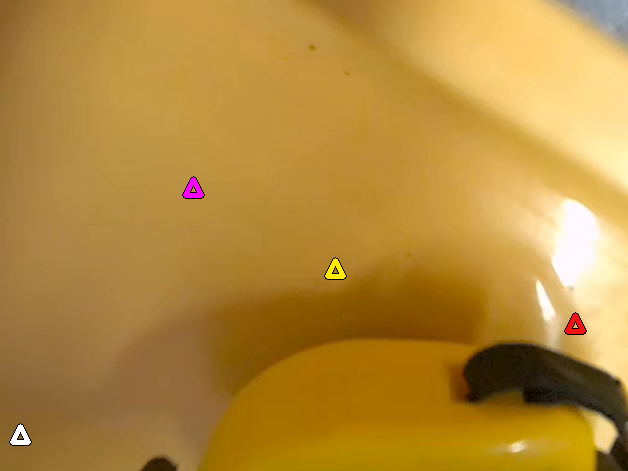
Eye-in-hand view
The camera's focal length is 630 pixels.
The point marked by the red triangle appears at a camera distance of 104 millimetres.
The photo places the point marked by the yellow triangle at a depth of 103 millimetres.
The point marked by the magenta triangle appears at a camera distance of 99 millimetres.
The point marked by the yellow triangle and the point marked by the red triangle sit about 41 millimetres from each other.
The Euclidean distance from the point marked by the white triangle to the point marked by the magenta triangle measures 55 millimetres.
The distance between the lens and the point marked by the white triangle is 121 millimetres.
